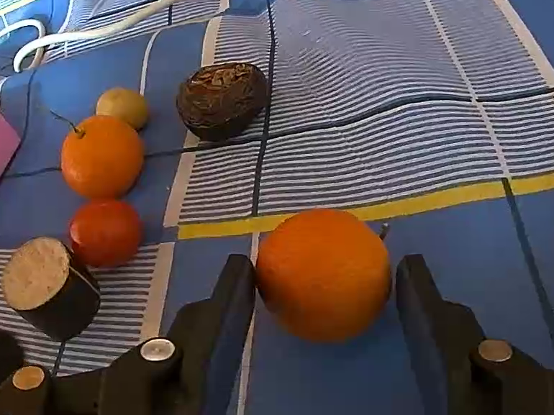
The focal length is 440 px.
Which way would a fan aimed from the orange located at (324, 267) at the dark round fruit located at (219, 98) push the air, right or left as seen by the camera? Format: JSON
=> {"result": "left"}
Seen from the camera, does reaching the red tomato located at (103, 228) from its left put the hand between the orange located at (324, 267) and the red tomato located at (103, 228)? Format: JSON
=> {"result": "no"}
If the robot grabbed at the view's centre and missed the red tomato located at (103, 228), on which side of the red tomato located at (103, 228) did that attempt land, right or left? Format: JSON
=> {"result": "right"}
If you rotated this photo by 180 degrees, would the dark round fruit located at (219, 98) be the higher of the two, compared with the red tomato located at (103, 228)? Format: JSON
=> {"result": "no"}
